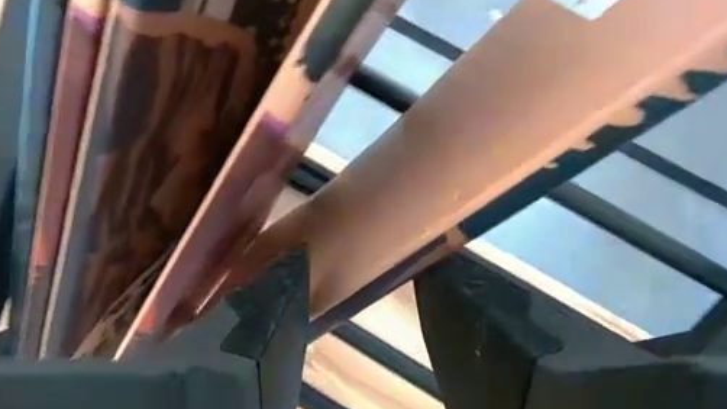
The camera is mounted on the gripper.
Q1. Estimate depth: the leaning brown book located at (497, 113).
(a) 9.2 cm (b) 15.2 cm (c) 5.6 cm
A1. a

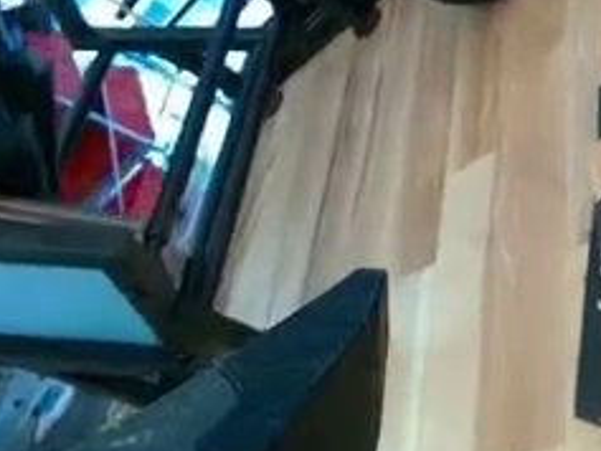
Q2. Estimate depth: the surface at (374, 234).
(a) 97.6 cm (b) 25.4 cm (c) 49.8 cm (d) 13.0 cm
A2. c

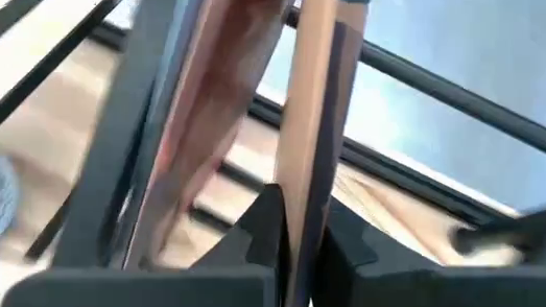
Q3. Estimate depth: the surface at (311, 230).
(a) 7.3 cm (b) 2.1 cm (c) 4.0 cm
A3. a

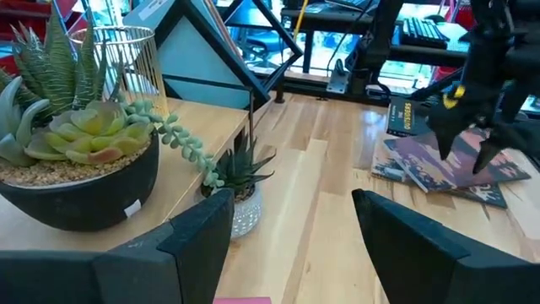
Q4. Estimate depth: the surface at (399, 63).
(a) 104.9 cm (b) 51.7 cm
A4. a

